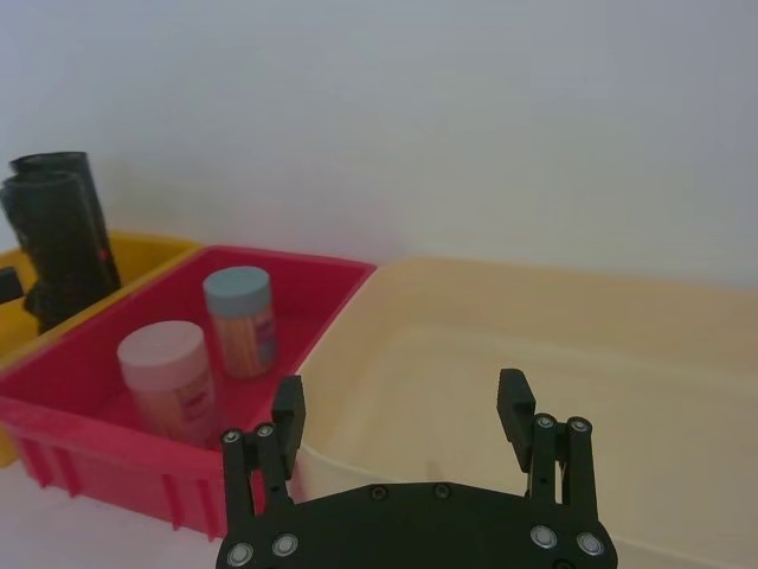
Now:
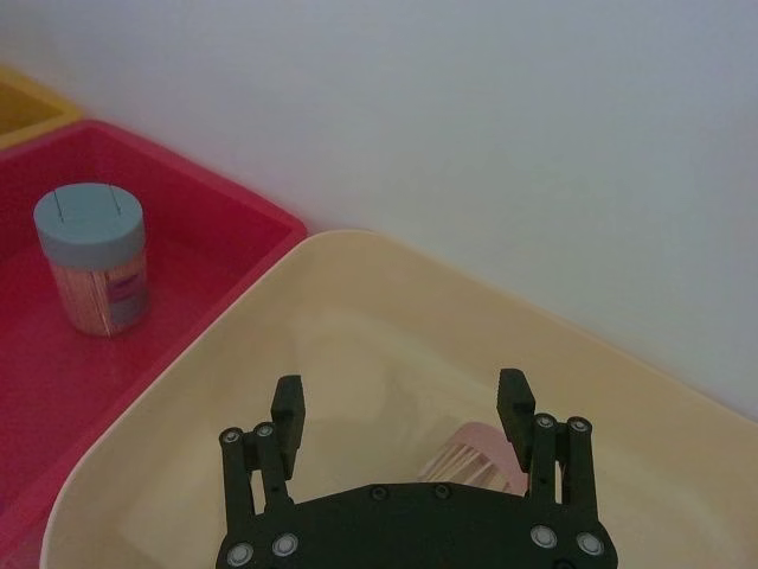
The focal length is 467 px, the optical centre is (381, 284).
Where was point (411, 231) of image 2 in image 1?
[448, 248]
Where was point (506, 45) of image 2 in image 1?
[468, 103]
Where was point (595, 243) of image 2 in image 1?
[576, 205]
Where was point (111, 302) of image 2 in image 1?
[256, 344]
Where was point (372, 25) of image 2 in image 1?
[384, 121]
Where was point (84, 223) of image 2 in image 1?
[235, 285]
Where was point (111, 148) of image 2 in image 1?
[227, 260]
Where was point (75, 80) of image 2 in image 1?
[193, 227]
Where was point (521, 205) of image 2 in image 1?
[516, 198]
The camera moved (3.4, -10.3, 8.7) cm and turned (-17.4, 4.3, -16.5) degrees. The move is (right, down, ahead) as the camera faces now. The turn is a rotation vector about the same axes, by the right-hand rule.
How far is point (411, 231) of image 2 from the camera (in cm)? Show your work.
Match in image 1: (448, 248)
Lens distortion: small
With the camera's turn undone = (448, 248) rotated by (17.4, -4.3, 16.5) degrees = (445, 118)
Disparity in y = 118 - 231 = -113 px
Pixels from centre = 118 - 284 = -166 px
Depth = (focal length × move down - pixels from centre × move ahead) / disparity = (467 × (-10.3) - (-166) × 8.7) / (-113) = (-4810.1 - (-1444.2)) / (-113) = -3365.9 / (-113) = 29.8 cm
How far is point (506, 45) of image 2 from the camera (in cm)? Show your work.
Match in image 1: (468, 103)
Lens distortion: small
With the camera's turn undone = (468, 103) rotated by (17.4, -4.3, 16.5) degrees = (522, -46)
Disparity in y = -46 - 45 = -91 px
Pixels from centre = -46 - 284 = -330 px
Depth = (focal length × move down - pixels from centre × move ahead) / disparity = (467 × (-10.3) - (-330) × 8.7) / (-91) = (-4810.1 - (-2871)) / (-91) = -1939.1 / (-91) = 21.3 cm
